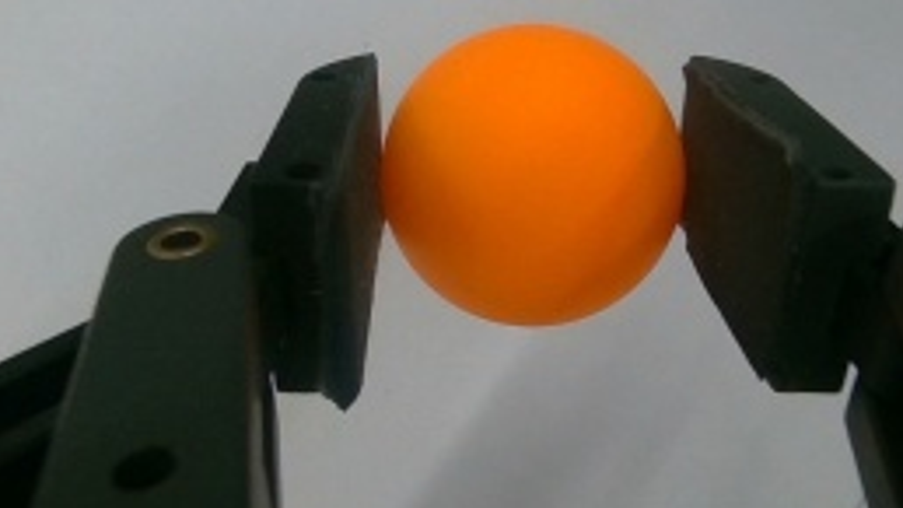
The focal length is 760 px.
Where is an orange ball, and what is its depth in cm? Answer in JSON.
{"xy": [530, 169], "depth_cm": 9.3}
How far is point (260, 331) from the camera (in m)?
0.07
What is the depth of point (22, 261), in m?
0.20
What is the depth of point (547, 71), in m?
0.10
